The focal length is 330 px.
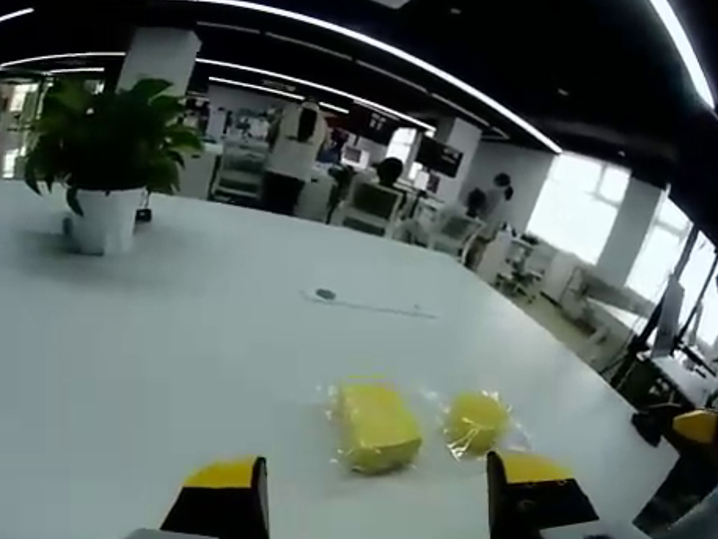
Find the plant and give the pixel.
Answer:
(106, 139)

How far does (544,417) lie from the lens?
0.45 meters

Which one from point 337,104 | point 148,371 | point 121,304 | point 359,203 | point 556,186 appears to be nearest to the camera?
point 148,371

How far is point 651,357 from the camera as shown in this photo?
632mm

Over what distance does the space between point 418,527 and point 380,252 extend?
0.90 metres

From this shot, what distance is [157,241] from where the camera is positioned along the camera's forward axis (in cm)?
63.3

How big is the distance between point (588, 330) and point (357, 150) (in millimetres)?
4063

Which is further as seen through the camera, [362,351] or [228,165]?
[228,165]

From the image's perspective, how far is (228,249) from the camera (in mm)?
709

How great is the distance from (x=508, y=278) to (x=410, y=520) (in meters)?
4.93

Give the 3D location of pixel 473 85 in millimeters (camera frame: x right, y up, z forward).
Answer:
(1587, 2694, 4068)

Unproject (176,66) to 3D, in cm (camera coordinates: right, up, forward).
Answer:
(-298.2, 337.4, 408.0)

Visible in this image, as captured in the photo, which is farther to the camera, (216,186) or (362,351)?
(216,186)

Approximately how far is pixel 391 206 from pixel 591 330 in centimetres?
360.6

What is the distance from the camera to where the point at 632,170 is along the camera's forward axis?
3776 mm

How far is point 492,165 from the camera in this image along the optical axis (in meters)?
6.42

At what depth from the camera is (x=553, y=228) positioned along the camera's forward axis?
200.37 inches

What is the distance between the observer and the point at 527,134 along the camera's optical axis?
214.17 inches
